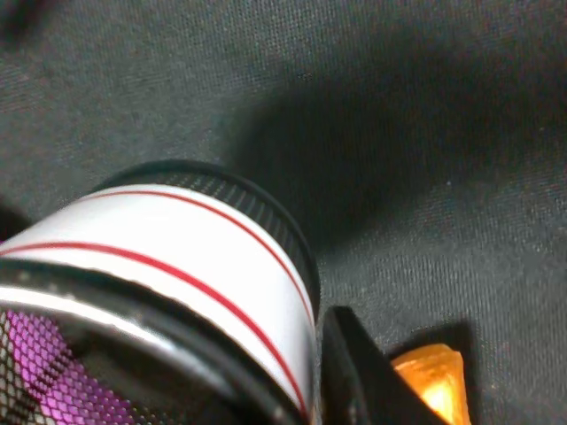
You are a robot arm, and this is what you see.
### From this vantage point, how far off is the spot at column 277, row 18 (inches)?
9.2 in

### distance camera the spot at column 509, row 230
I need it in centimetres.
24.1 cm

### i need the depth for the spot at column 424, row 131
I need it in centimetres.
23.7 cm

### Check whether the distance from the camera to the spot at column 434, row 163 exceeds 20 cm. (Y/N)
Y

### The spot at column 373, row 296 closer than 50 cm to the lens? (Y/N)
Y

